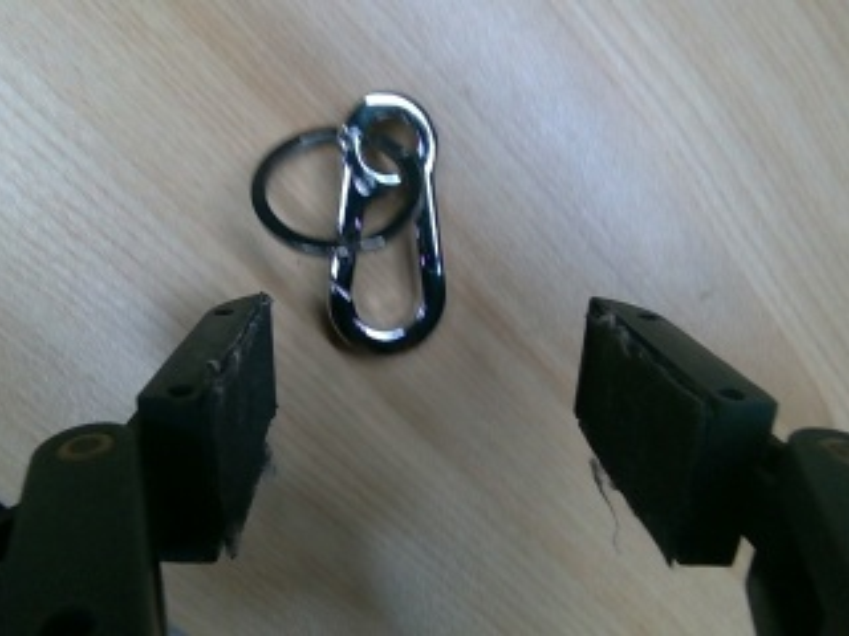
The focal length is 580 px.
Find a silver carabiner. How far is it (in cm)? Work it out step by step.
Location: (383, 107)
Edges: (387, 94), (387, 351)
Span in the image = 351 - 94 = 257 px
Actual span ≈ 4.9 cm
Depth = focal length * actual span / span in the image = 580 * 4.9 / 257 = 11.1 cm
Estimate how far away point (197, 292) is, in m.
0.111
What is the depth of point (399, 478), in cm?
12.3
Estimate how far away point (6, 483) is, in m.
0.112
